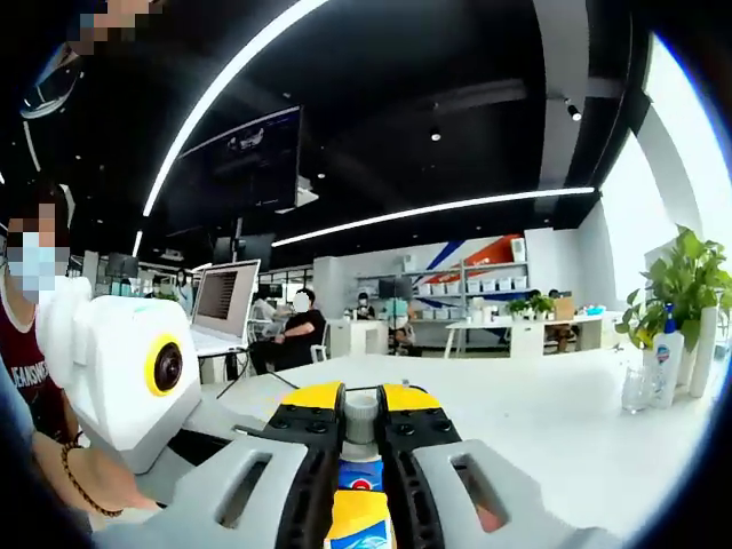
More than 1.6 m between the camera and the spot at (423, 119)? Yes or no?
Yes
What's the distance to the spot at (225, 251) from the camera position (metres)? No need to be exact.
From where the picture was taken, the spot at (225, 251) is about 1.8 m away.
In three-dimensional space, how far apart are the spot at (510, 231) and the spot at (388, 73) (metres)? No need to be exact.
The actual distance between the spot at (510, 231) and the spot at (388, 73) is close to 4.1 m.
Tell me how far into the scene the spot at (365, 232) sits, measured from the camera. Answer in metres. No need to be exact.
The spot at (365, 232) sits 5.3 m from the camera.
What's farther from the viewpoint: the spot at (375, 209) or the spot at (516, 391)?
Of the spot at (375, 209) and the spot at (516, 391), the more remote from the camera is the spot at (375, 209).
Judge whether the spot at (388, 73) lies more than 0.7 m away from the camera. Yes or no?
Yes
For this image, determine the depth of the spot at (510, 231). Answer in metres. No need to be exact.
The image puts the spot at (510, 231) at a depth of 4.4 m.
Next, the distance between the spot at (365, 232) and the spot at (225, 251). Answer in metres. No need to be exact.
The distance of the spot at (365, 232) from the spot at (225, 251) is about 3.8 m.
